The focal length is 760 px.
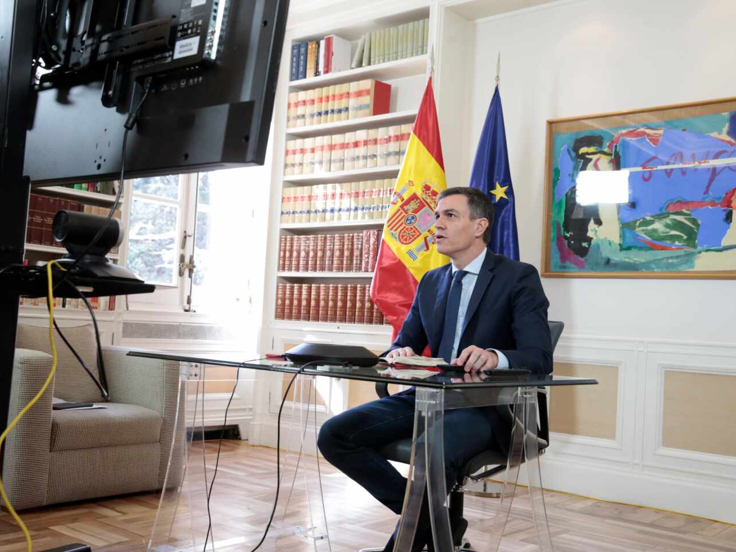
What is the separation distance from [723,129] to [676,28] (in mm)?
589

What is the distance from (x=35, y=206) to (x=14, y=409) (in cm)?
150

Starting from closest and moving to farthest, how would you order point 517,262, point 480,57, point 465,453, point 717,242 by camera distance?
point 465,453
point 517,262
point 717,242
point 480,57

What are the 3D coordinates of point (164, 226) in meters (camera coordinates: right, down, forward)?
(-1.35, -0.33, 5.01)

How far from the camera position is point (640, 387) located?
12.1 ft

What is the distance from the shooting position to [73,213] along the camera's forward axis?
1513 mm

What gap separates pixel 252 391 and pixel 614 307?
2.39 meters

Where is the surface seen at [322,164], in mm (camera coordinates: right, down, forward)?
(-288, -700, 4765)

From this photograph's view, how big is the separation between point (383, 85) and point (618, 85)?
1.42 meters

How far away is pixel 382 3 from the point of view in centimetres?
456

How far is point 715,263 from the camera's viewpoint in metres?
3.52

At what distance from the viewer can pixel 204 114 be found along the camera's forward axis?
1251 mm

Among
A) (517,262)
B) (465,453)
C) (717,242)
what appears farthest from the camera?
(717,242)

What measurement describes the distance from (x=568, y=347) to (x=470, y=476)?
2014 millimetres

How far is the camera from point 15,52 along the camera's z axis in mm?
1437

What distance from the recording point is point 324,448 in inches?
86.6

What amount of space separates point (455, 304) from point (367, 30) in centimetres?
289

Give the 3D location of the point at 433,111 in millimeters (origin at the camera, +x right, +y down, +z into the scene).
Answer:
(357, -889, 4102)

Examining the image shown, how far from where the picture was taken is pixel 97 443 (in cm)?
313

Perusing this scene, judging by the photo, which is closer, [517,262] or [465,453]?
[465,453]

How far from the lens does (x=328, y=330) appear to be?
15.2 feet

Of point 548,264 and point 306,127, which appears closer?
point 548,264

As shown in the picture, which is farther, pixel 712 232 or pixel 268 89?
pixel 712 232
